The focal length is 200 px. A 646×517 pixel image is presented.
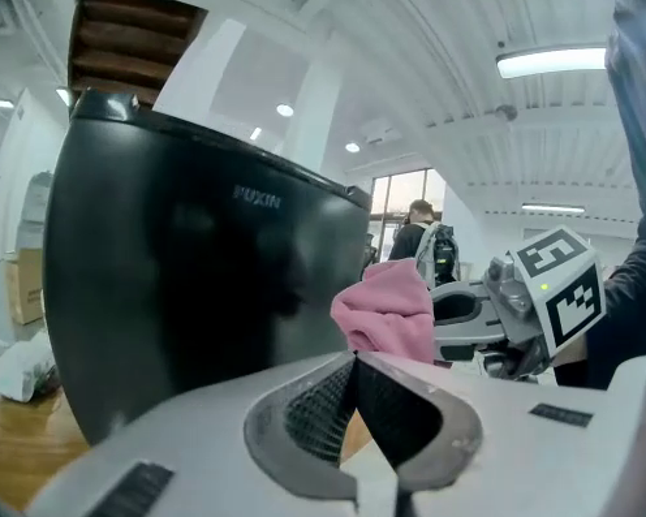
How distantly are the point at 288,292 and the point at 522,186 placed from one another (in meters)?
4.33

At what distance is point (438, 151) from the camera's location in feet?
7.34

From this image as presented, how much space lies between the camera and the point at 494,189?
2764mm

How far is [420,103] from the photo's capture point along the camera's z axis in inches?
66.18

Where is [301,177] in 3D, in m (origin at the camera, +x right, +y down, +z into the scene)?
(-0.029, -0.101, 0.238)

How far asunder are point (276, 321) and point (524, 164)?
3722 millimetres

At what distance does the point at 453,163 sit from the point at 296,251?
349.7 centimetres

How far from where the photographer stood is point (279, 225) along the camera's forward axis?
0.768 feet

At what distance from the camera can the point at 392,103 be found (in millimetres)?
1606

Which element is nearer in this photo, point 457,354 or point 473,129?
point 457,354

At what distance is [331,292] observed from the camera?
30.6 centimetres

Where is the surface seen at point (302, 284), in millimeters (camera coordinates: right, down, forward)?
(-28, 36, 271)

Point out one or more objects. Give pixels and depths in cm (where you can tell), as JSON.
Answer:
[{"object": "fridge", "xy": [190, 278], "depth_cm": 18.9}, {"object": "cloth", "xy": [384, 307]}]

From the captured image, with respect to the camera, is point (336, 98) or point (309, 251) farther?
point (336, 98)

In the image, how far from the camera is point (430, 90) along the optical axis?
4.752 feet

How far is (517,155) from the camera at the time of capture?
5.762 ft

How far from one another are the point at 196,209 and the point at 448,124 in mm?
2787

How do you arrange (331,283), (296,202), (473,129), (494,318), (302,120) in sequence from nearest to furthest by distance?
(494,318) → (296,202) → (331,283) → (302,120) → (473,129)
